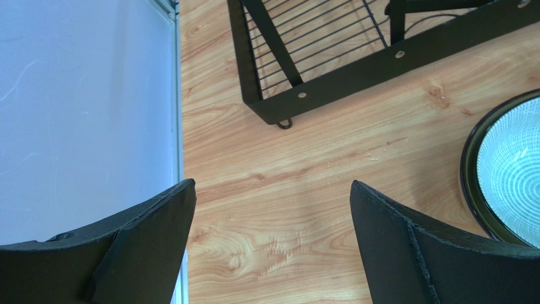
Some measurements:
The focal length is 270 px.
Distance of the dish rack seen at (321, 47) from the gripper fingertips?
About 27 centimetres straight-line.

